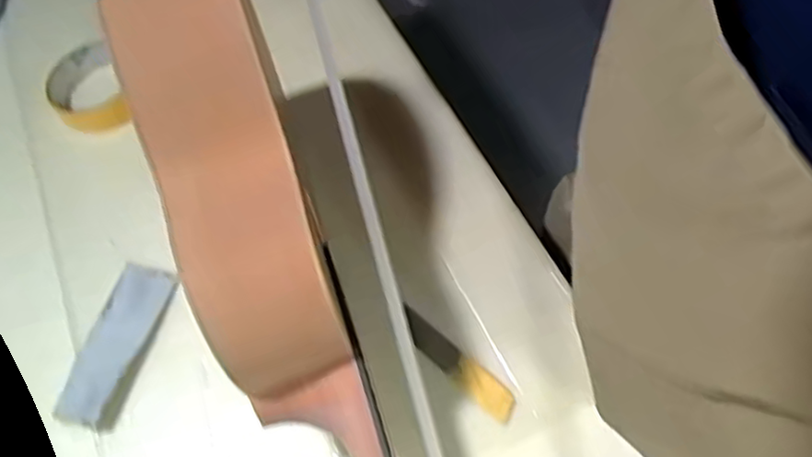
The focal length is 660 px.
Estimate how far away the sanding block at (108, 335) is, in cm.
46.6
